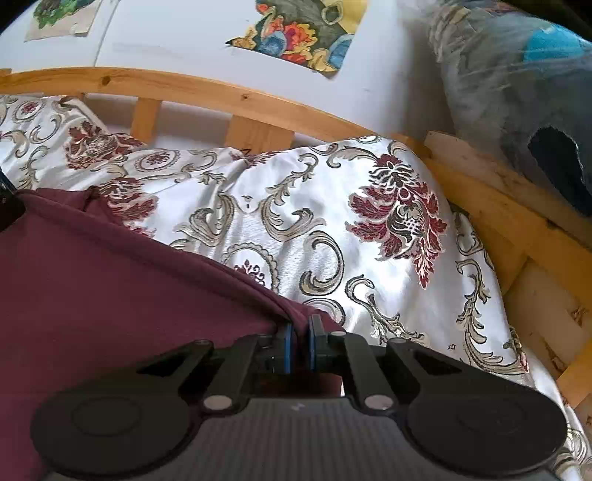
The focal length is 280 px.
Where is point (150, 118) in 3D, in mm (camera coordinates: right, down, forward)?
(-269, -252, 399)

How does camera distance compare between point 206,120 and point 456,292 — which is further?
point 206,120

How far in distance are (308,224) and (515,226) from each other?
10.70 inches

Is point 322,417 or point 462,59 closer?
point 322,417

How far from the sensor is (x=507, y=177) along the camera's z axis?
1.018ft

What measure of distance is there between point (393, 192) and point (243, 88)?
1.027ft

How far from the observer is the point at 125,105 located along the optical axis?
38.6cm

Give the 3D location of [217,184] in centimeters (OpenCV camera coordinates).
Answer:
(-10.0, -8.8, 31.5)

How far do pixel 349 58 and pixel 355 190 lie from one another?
357mm

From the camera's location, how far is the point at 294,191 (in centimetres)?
33.5

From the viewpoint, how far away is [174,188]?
0.955ft

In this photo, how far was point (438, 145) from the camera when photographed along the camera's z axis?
1.569 ft

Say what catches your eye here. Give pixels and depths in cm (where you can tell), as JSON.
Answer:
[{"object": "bedspread", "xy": [370, 241], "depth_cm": 28.4}, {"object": "wooden bed rail", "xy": [221, 92], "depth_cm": 40.1}, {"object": "garment", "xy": [92, 278]}]

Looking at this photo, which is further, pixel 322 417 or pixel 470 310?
pixel 470 310

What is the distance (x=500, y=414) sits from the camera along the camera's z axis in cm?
4.1

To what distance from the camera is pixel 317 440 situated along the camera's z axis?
4.4cm

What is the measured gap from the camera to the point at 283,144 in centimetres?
46.9
